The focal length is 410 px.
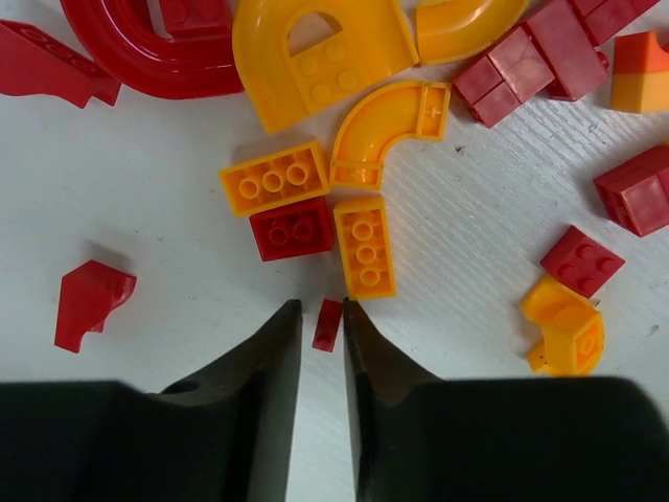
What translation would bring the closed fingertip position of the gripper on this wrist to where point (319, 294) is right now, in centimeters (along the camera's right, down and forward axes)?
(-0.1, -0.5, 0.1)

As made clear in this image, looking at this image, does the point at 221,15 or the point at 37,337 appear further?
the point at 37,337

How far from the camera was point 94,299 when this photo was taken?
0.480ft

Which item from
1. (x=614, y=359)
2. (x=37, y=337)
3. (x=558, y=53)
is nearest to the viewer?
(x=558, y=53)

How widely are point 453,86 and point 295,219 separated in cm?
6.0

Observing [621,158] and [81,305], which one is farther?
[81,305]

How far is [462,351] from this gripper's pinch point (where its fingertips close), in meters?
0.06

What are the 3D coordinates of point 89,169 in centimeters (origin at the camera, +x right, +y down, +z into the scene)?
(-8.6, -2.9, 14.2)

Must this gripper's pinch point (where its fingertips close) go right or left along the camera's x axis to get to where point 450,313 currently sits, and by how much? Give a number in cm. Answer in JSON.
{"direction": "right", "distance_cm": 4.5}

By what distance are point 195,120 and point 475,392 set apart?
12.5 cm

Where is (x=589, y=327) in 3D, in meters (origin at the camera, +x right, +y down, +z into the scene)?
(0.077, 0.023, 0.125)

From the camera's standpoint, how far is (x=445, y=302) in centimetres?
14.6

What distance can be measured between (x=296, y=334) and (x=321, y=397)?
0.06m

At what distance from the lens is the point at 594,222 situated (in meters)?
0.13

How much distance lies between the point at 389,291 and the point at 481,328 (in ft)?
0.13

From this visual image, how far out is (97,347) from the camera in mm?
172

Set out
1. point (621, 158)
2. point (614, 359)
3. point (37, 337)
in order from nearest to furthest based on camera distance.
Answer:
point (621, 158) < point (614, 359) < point (37, 337)

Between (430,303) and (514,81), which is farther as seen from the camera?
(430,303)

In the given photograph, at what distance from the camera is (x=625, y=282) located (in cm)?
13.5

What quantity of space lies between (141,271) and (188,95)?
0.07 metres

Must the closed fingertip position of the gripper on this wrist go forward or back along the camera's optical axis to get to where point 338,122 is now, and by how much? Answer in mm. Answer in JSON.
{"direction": "back", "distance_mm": 24}

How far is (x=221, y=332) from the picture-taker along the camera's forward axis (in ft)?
0.53

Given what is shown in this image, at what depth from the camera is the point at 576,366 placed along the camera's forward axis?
0.13m

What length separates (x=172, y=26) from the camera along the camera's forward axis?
4.06 inches

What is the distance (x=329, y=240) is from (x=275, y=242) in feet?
0.06

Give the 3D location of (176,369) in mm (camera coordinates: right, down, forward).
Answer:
(-67, 48, 172)

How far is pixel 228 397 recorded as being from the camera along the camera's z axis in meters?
0.06
